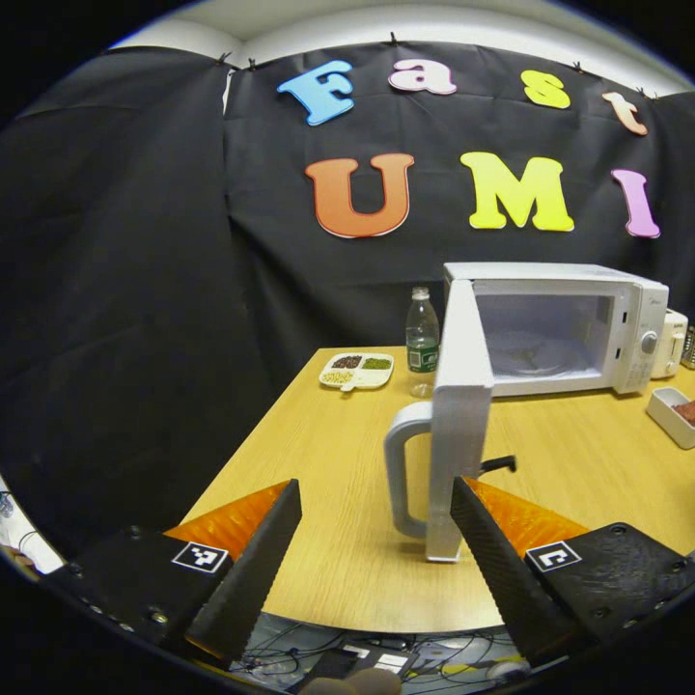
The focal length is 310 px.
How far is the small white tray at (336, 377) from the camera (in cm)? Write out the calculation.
Real size ~ 15.0 cm
Edges: (320, 372), (392, 372)
Size in the image = 392 - 320 = 72 px
Depth = focal length * real size / size in the image = 310 * 15.0 / 72 = 64.6 cm
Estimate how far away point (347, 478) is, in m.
0.358
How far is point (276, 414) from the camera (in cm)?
51.0
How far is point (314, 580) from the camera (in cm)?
21.0
